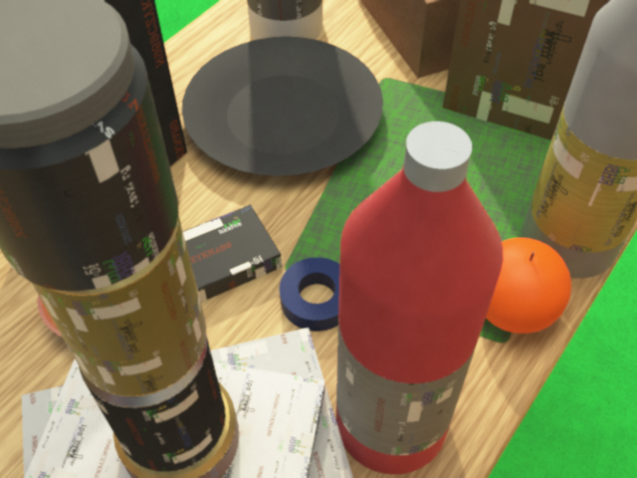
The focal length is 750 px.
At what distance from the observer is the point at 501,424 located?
1.931 ft

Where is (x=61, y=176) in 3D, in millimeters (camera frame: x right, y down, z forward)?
(-89, -21, 257)

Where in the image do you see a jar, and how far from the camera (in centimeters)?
[52, 136], 24.7 centimeters

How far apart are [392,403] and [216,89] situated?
1.508 ft

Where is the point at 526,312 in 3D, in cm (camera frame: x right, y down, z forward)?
(16.3, 5.8, 58.8)

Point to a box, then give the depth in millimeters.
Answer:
[230,252], 663 millimeters

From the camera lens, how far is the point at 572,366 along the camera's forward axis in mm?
1586

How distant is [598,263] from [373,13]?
1.362 ft

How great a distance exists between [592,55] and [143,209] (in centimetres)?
35.8

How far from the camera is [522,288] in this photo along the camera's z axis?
0.58 metres

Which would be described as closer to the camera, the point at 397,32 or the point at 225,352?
the point at 225,352

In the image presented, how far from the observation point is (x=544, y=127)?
0.76 m

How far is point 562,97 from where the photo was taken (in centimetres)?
72.6

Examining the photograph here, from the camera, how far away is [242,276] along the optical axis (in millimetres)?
659

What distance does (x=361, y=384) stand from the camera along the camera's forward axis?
46.8 cm

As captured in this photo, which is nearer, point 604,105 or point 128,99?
point 128,99

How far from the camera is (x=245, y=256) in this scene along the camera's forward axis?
661mm

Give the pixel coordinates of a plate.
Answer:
(282, 106)

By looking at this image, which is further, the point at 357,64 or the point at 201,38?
the point at 201,38

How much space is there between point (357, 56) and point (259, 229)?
286 millimetres
